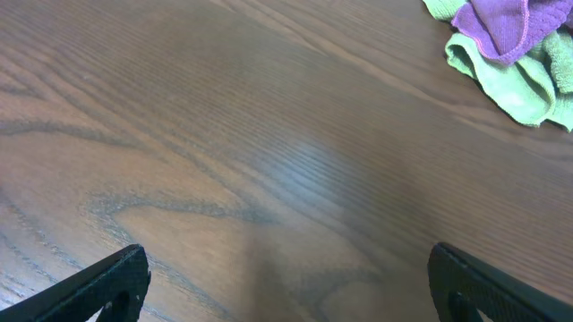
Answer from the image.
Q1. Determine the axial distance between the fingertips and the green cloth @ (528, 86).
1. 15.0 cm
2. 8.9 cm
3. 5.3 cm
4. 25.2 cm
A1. 4

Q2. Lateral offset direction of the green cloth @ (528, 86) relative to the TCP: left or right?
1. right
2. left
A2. 1

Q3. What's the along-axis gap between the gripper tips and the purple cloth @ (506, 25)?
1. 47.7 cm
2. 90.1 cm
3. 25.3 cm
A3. 3

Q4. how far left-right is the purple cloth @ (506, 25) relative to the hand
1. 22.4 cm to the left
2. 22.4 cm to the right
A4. 2

